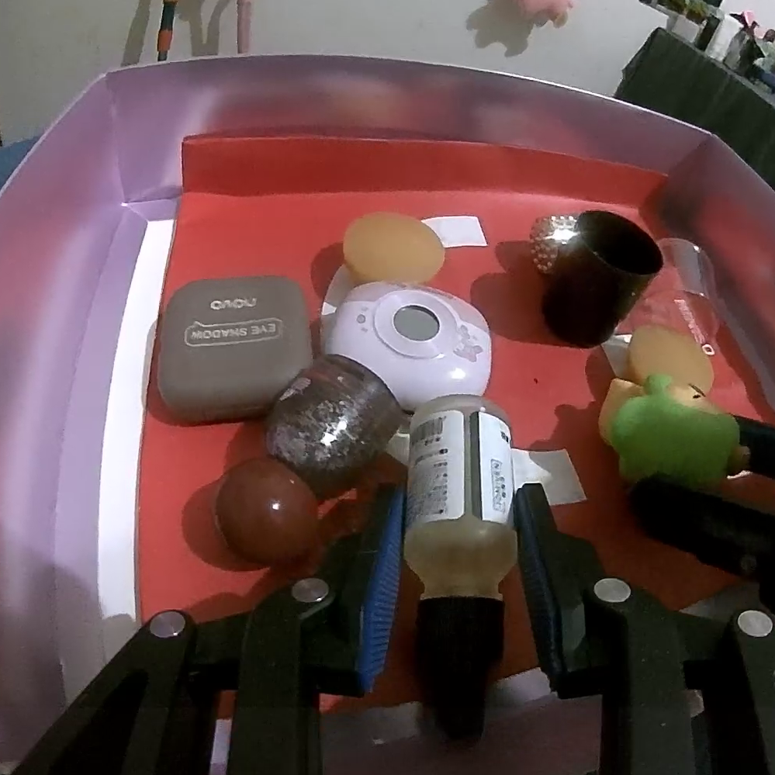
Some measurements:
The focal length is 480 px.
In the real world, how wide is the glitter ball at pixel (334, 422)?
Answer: around 3.0 cm
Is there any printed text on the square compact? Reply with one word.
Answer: Yes
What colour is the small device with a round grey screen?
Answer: The device is white.
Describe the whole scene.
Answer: A lilac box with a red lining holds a mix of small objects, including a square compact, a white device with a screen, a few rounded balls, a dark cup and a green toy. Dark gripper jaws with blue inner pads are on either side of a clear bottle with a black cap. A pale wall and a dark-covered table with items on it are visible behind the box.
